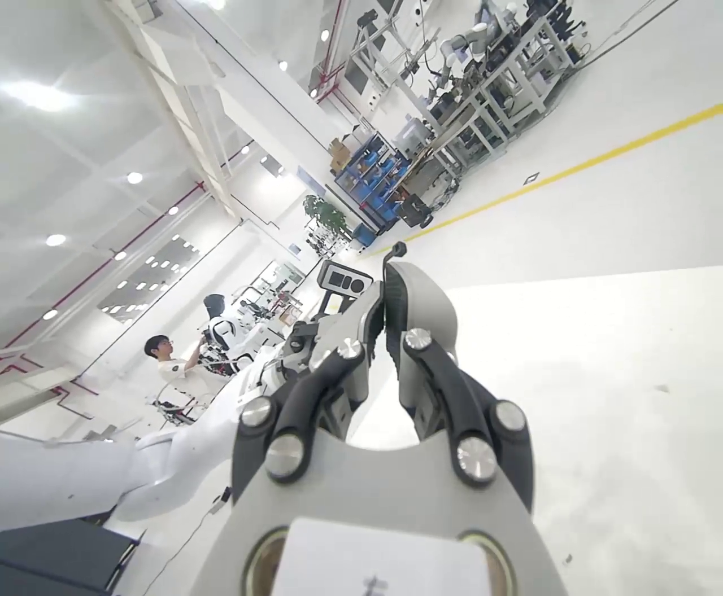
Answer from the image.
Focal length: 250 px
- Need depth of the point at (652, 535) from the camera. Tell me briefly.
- The point at (652, 535) has a depth from the camera of 22.4 cm.
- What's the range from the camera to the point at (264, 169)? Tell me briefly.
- Looking through the camera, the point at (264, 169) is about 648.0 cm away.
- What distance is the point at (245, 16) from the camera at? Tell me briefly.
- Looking through the camera, the point at (245, 16) is about 407.7 cm away.
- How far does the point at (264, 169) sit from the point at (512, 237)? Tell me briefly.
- The distance separating the point at (512, 237) and the point at (264, 169) is roughly 660.9 cm.
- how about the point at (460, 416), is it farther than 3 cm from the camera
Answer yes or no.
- yes
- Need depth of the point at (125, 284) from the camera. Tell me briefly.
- The camera is separated from the point at (125, 284) by 571.0 cm.
